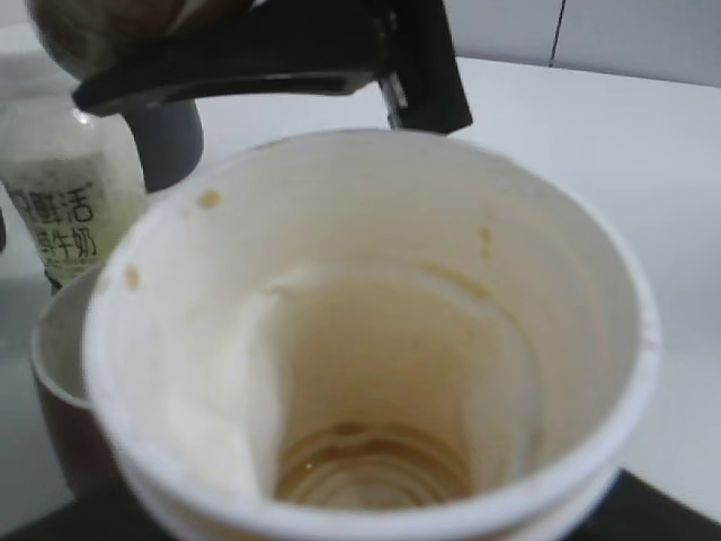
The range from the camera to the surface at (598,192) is 15 inches.
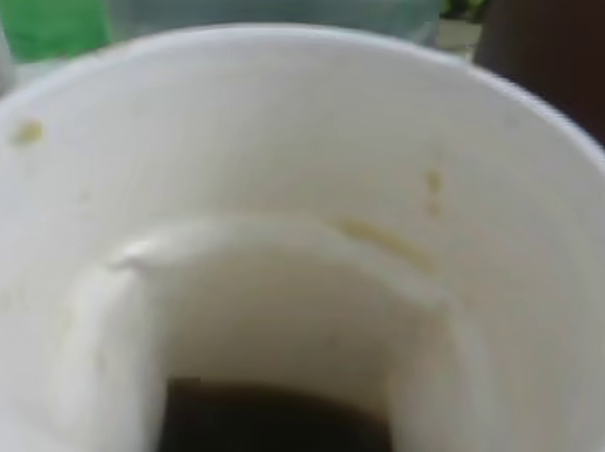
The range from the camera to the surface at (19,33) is 11 inches.
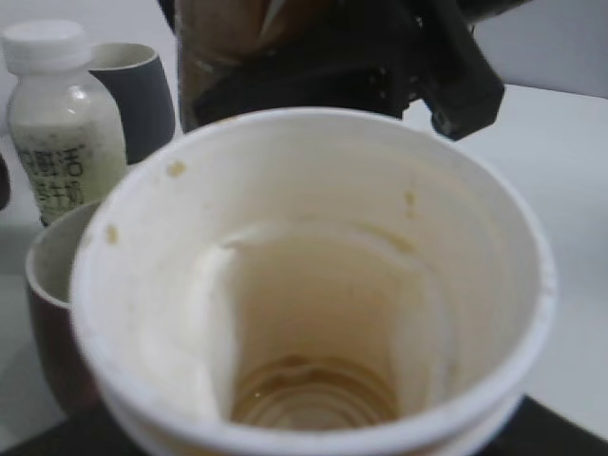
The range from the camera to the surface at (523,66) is 23 inches.
